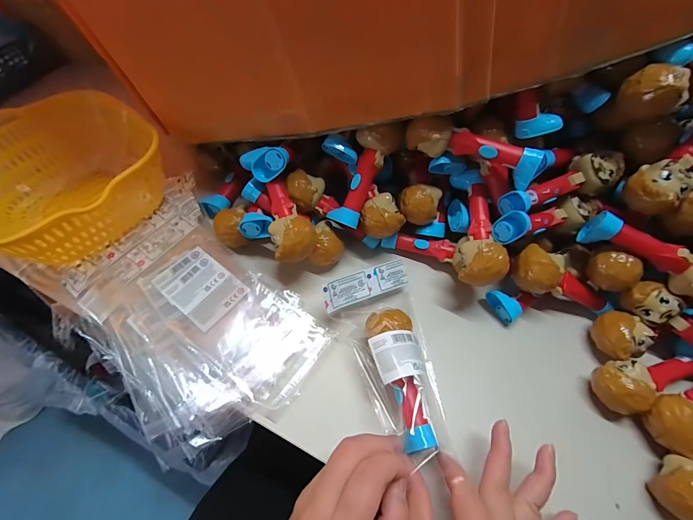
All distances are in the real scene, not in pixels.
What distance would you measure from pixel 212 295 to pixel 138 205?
12.9cm

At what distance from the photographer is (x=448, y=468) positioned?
26.0cm

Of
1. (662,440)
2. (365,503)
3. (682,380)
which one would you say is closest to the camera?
(365,503)

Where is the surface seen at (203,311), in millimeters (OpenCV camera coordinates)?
(-144, 52, 339)

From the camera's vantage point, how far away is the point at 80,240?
1.066 ft

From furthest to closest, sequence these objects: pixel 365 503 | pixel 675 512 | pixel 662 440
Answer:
pixel 662 440
pixel 675 512
pixel 365 503

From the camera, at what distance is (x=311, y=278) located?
0.375 metres

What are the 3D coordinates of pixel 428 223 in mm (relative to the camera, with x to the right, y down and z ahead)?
(91, -41, 373)

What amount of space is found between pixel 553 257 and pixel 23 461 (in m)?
1.346

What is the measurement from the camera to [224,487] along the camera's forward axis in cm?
47.4

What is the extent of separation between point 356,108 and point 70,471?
1.184 m

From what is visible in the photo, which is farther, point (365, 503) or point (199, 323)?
point (199, 323)

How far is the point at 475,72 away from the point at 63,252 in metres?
0.408

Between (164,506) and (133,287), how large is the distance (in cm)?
81.0

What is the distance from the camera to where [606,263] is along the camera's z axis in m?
0.322

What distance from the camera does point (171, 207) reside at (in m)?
0.395

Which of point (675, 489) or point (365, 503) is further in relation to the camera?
point (675, 489)

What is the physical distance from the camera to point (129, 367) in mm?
317

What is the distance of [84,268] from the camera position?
13.95 inches

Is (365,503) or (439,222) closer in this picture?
(365,503)

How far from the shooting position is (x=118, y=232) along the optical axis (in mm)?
362

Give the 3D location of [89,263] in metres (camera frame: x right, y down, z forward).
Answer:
(-0.274, 0.004, 0.357)

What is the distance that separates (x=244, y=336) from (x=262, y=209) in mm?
132
